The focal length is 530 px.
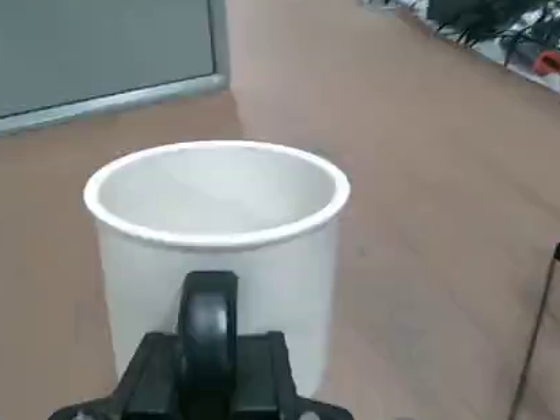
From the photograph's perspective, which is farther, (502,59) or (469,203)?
(502,59)

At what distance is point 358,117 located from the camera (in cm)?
55.9

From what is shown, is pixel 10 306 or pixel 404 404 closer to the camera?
pixel 404 404

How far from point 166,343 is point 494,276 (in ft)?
0.898

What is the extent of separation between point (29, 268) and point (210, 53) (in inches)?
13.87

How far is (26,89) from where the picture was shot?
534 millimetres

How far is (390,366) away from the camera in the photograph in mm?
292

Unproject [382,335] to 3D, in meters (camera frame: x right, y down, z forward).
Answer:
(0.059, 0.072, 0.311)

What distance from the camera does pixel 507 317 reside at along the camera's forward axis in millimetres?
322

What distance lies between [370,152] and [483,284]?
0.610 feet

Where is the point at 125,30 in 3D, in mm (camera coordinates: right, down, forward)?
(-167, -194, 554)

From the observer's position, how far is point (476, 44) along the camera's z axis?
77.1 centimetres

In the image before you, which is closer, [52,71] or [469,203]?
[469,203]

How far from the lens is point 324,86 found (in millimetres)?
635

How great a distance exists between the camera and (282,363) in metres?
0.129

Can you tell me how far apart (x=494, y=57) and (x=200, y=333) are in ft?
2.351

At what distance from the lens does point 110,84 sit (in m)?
0.575

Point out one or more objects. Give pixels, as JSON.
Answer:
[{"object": "small round white cup", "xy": [218, 239]}]
